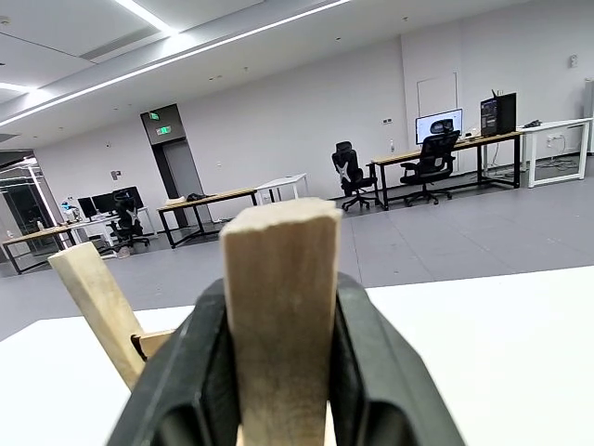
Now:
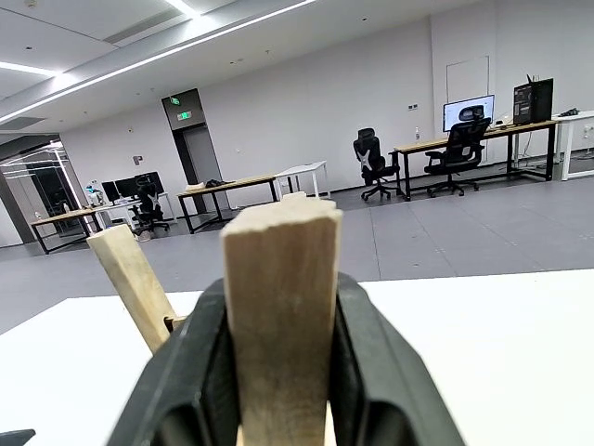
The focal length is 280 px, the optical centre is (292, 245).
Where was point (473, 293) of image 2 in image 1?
[440, 295]
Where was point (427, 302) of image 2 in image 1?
[397, 306]
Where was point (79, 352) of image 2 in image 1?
[50, 373]
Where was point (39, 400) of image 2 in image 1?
[9, 423]
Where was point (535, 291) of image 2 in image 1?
[496, 291]
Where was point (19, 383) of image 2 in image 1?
out of view
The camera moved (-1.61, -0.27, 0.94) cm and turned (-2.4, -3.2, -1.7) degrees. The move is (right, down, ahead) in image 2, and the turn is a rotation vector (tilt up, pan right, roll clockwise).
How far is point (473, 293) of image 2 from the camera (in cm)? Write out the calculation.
Match in image 1: (440, 295)
Lens distortion: small
Without the rotation = (440, 295) rotated by (2.4, 3.2, 1.7) degrees = (458, 289)
Disparity in x = 458 - 473 = -15 px
Pixels from centre = 458 - 292 = 166 px
Depth = (focal length * move right - pixels from centre * move ahead) / disparity = (280 * (-1.61) - 166 * 0.94) / (-15) = (-450.8 - 156.04) / (-15) = -606.84 / (-15) = 40.5 cm
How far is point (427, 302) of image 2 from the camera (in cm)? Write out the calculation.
Match in image 1: (397, 306)
Lens distortion: small
Without the rotation = (397, 306) rotated by (2.4, 3.2, 1.7) degrees = (413, 298)
Disparity in x = 413 - 427 = -14 px
Pixels from centre = 413 - 292 = 121 px
Depth = (focal length * move right - pixels from centre * move ahead) / disparity = (280 * (-1.61) - 121 * 0.94) / (-14) = (-450.8 - 113.74) / (-14) = -564.54 / (-14) = 40.3 cm
